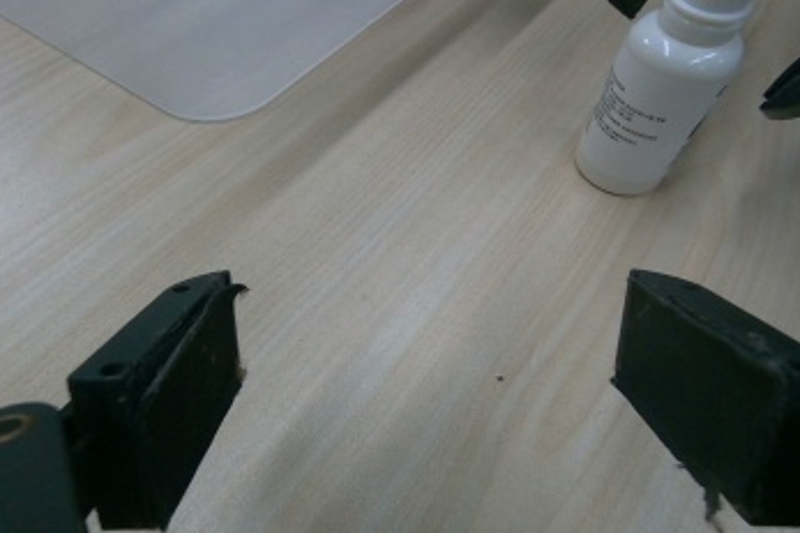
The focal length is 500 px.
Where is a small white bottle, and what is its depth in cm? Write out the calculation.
Location: (678, 58)
Endpoints: (624, 48), (709, 107)
Size in pixels = sqrt((709 - 624)**2 + (107 - 48)**2) = 103 px
Physical size ~ 3.0 cm
Depth = focal length * physical size / size in pixels = 500 * 3.0 / 103 = 14.6 cm
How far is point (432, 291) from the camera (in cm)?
15.3
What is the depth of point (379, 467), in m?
0.125
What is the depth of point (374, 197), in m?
0.172
